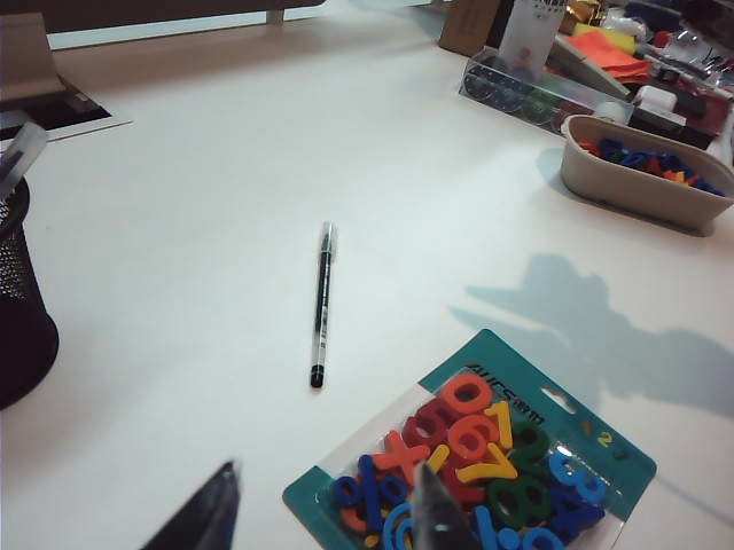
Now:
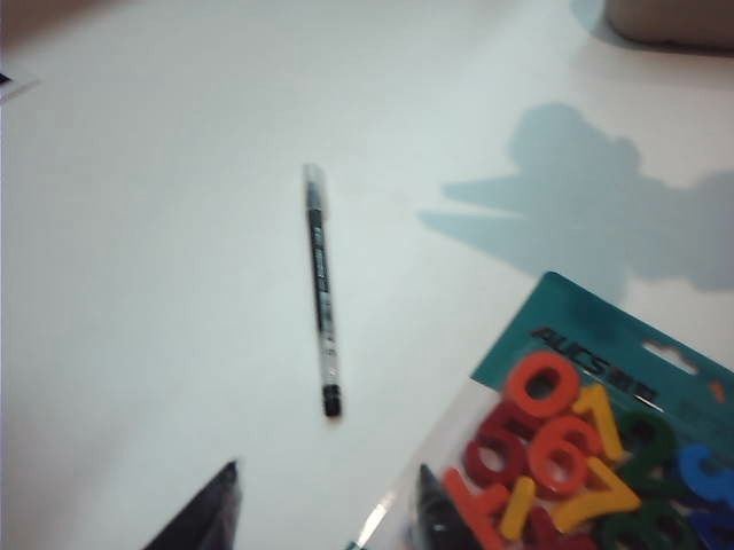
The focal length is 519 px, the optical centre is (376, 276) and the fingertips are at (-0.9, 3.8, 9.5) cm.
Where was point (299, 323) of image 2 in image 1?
[301, 323]
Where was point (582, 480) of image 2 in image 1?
[481, 455]
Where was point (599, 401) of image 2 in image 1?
[502, 411]
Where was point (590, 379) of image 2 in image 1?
[499, 398]
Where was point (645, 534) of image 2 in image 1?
[517, 495]
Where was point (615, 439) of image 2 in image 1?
[508, 435]
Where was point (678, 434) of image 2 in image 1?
[552, 443]
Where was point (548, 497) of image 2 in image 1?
[457, 460]
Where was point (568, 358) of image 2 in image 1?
[488, 383]
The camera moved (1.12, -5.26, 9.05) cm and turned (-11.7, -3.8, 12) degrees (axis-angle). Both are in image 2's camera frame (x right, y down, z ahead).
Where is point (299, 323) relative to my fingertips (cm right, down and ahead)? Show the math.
Same point in image 1: (301, 323)
Lens distortion: small
With the camera's turn undone = (301, 323) rotated by (11.7, 3.8, -12) degrees = (336, 228)
Shift in y = 228 − 323 = -95 px
Pixels from centre = 228 − 276 = -48 px
Depth = (focal length × move down − pixels from centre × move ahead) / shift = (519 × (-5.26) − (-48) × 9.05) / (-95) = (-2729.94 − (-434.4)) / (-95) = -2295.54 / (-95) = 24.2 cm
Right of the camera = (x − centre x) × depth / focal length = (299 − 376) × 24.2 / 519 = -3.6 cm
Down from the camera = (y − centre y) × depth / focal length = (323 − 276) × 24.2 / 519 = 2.2 cm
From the fingertips = (right, down, depth) − fingertips = (-3.6, 2.2, 24.2) − (-0.9, 3.8, 9.5) = (-2.7, -1.6, 14.7) cm
Is that point where the fingertips would close? no
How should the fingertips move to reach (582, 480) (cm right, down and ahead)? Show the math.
Same point in image 1: (481, 455)
Lens distortion: small
With the camera's turn undone = (481, 455) rotated by (11.7, 3.8, -12) degrees = (535, 317)
Shift in y = 317 − 480 = -163 px
Pixels from centre = 317 − 276 = 41 px
Depth = (focal length × move down − pixels from centre × move ahead) / shift = (519 × (-5.26) − 41 × 9.05) / (-163) = (-2729.94 − 371.05) / (-163) = -3100.99 / (-163) = 19.0 cm
Right of the camera ≈ 7.4 cm
Down from the camera ≈ 7.4 cm
From the fingertips = (right, down, depth) − fingertips = (7.4, 7.4, 19.0) − (-0.9, 3.8, 9.5) = (8.3, 3.6, 9.5) cm
Is that point where the fingertips would close? no
